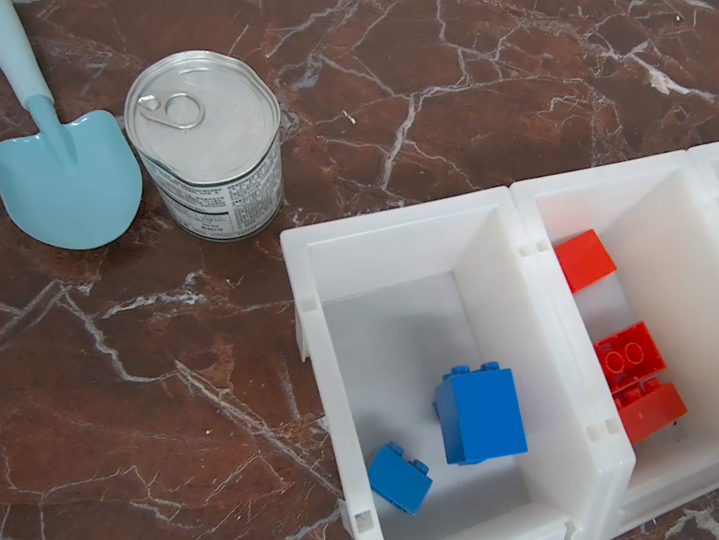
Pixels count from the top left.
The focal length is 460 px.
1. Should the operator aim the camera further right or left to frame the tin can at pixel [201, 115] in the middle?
Left
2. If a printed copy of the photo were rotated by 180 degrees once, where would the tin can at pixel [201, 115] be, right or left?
Right
